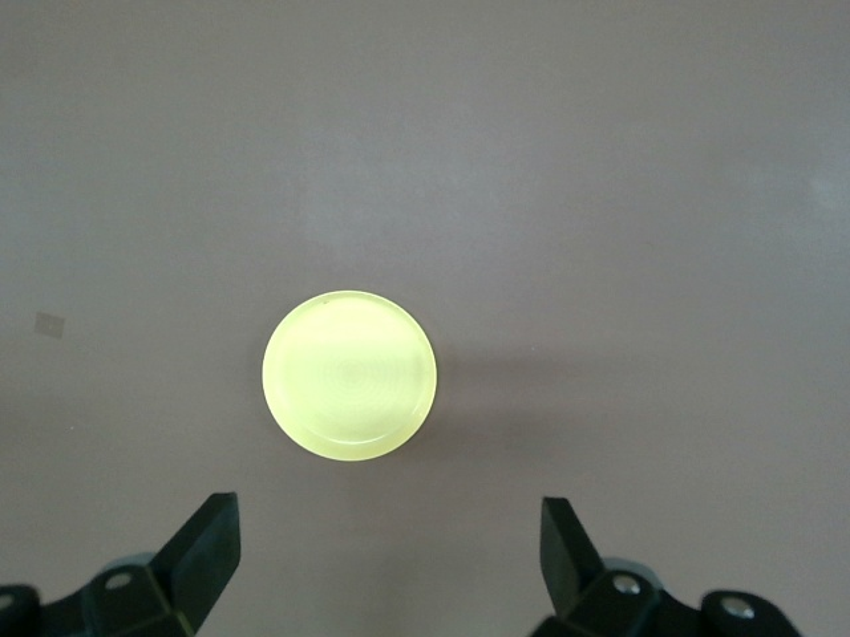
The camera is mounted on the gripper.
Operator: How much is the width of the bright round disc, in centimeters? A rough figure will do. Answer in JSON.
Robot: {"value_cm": 19}
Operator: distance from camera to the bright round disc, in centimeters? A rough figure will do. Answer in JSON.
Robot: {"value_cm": 56}
